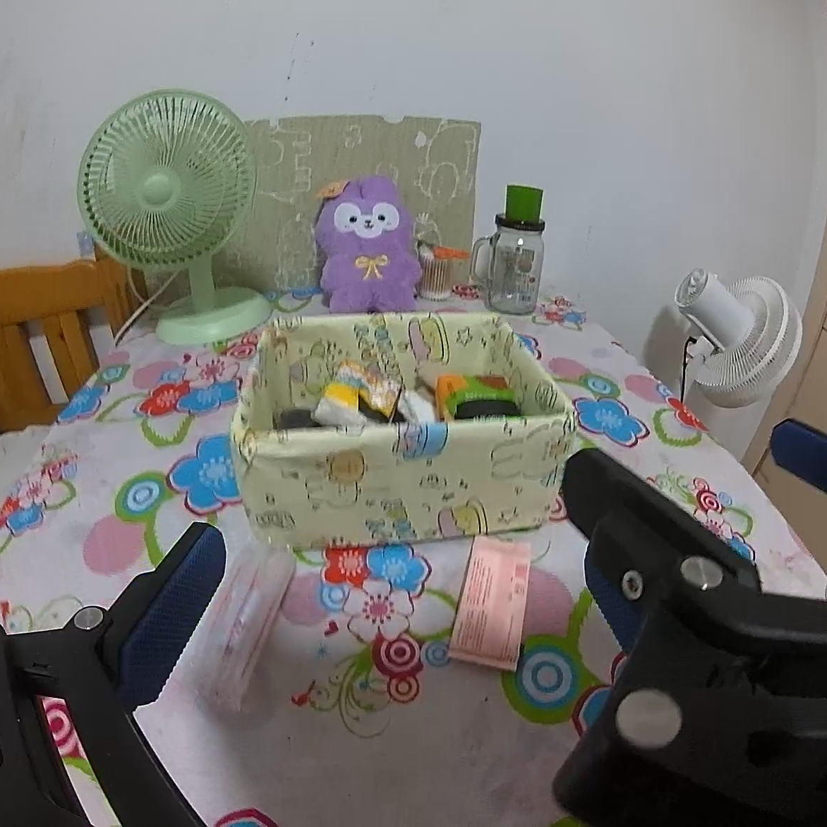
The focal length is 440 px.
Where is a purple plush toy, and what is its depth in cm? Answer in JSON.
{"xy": [364, 229], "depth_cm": 55.5}
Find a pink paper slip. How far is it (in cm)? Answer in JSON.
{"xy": [494, 595], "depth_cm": 23.4}
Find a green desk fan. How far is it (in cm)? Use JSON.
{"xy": [168, 172], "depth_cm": 35.6}
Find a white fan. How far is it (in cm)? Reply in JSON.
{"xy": [749, 322], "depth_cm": 62.0}
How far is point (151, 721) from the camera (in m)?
0.16
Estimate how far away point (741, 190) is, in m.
0.67
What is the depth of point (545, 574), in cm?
25.6
